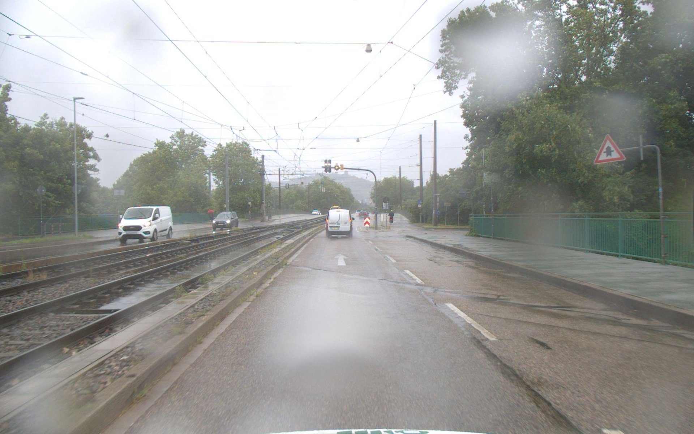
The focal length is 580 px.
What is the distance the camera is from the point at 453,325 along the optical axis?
8.05 metres

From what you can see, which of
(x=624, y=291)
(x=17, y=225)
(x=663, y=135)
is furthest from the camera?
(x=17, y=225)

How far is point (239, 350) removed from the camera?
6.59 metres

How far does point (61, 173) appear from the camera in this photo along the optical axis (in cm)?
4180

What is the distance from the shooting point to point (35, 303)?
1013 centimetres

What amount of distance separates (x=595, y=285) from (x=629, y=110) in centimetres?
2519

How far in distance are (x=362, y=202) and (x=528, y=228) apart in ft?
87.9

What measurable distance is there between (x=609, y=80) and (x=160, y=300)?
3335 cm

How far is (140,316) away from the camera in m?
8.87

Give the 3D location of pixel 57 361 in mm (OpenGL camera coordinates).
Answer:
(-3088, -1477, -6111)

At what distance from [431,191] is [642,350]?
225 ft

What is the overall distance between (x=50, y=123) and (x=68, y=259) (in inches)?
1251

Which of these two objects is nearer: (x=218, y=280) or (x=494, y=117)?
(x=218, y=280)

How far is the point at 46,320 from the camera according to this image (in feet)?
28.7

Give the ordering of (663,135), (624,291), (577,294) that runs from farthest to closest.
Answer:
(663,135) → (577,294) → (624,291)

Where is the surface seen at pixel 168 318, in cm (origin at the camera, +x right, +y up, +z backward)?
(-249, -135, -790)

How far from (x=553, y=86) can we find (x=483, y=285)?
99.0ft

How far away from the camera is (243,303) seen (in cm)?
990

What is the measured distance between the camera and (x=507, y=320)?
28.0 ft

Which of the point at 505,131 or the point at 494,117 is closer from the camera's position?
the point at 505,131

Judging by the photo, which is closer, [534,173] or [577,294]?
[577,294]

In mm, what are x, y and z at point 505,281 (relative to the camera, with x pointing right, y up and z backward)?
(3533, -1501, -13486)

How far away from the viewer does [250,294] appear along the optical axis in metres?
10.8
